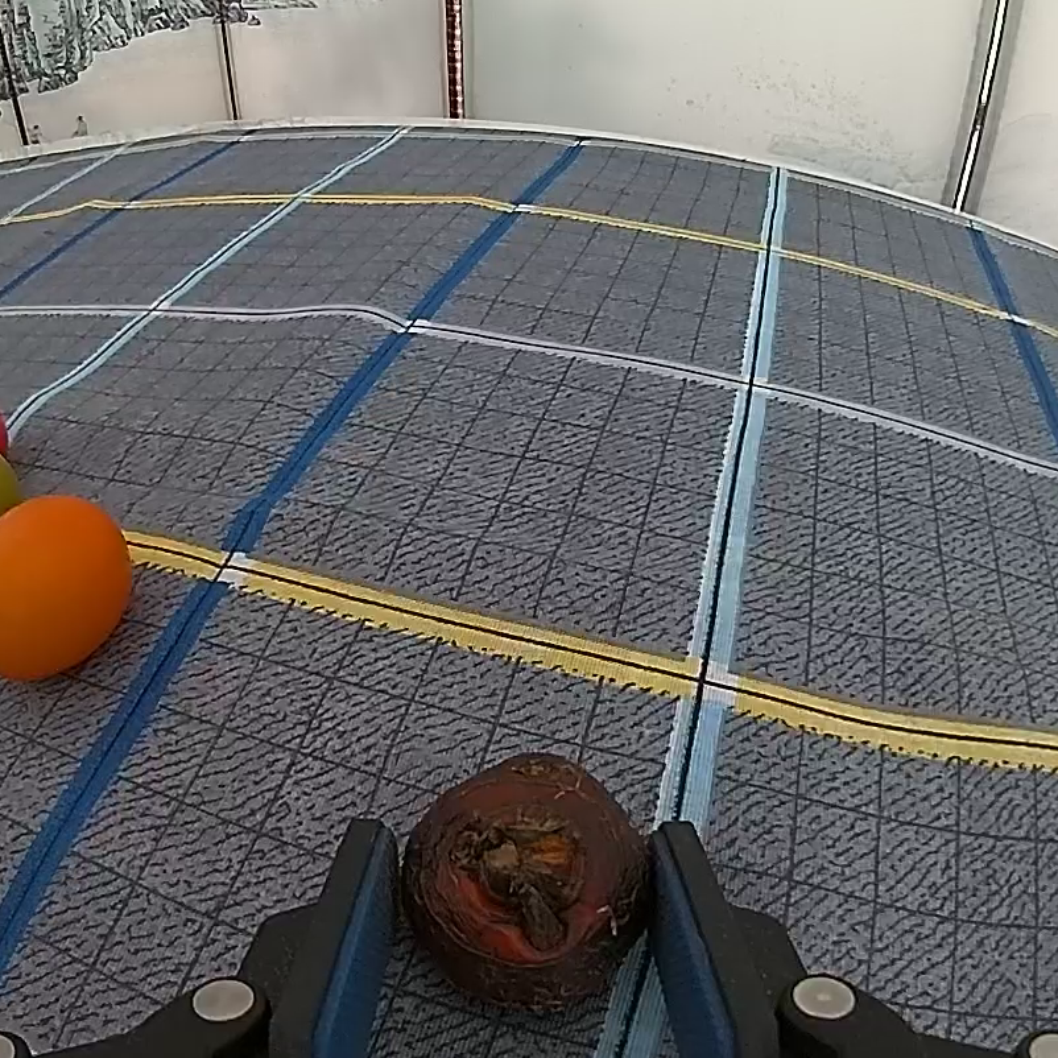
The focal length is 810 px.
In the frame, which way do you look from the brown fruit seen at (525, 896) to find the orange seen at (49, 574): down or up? up
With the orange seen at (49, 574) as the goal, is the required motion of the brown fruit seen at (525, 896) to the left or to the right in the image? left
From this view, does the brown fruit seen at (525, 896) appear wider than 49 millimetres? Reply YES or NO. NO.
